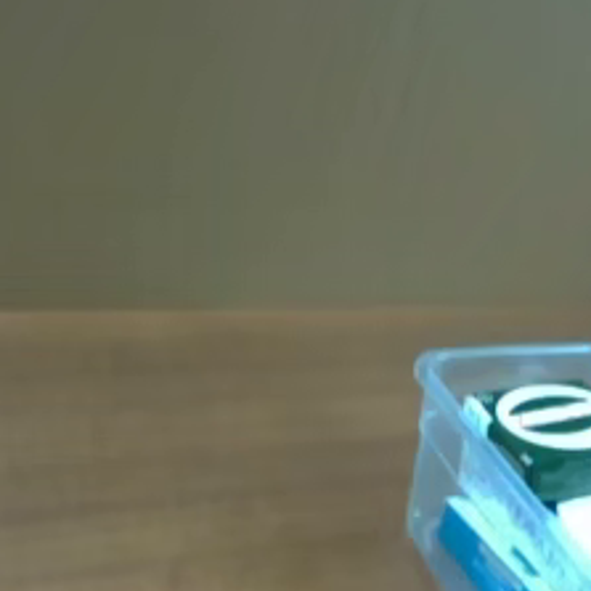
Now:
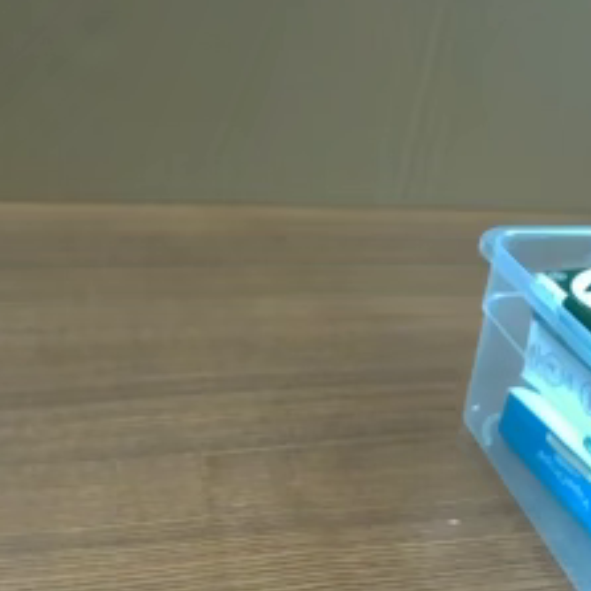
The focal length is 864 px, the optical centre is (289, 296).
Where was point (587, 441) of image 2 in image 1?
[513, 551]
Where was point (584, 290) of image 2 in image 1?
[507, 413]
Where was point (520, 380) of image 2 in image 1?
[457, 490]
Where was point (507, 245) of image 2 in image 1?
[438, 370]
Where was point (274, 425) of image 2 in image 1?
[229, 538]
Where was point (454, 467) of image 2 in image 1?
[397, 575]
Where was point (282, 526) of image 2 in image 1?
out of view
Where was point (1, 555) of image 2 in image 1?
out of view
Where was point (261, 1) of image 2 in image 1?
[216, 123]
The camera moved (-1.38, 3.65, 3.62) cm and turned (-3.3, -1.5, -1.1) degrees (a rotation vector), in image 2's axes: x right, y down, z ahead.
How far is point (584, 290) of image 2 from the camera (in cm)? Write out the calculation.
Match in image 1: (507, 413)
Lens distortion: small
With the camera's turn undone = (507, 413) rotated by (3.3, 1.5, 1.1) degrees = (528, 368)
Disparity in y = 368 - 290 = 78 px
Pixels from centre = 368 - 296 = 72 px
Depth = (focal length * move down - pixels from centre * move ahead) / disparity = (864 * 3.65 - 72 * 3.62) / 78 = (3153.6 - 260.64) / 78 = 2892.96 / 78 = 37.1 cm
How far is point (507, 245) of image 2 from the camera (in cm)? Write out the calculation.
Match in image 1: (438, 370)
Lens distortion: small
With the camera's turn undone = (438, 370) rotated by (3.3, 1.5, 1.1) degrees = (460, 323)
Disparity in y = 323 - 245 = 78 px
Pixels from centre = 323 - 296 = 27 px
Depth = (focal length * move down - pixels from centre * move ahead) / disparity = (864 * 3.65 - 27 * 3.62) / 78 = (3153.6 - 97.74) / 78 = 3055.86 / 78 = 39.2 cm
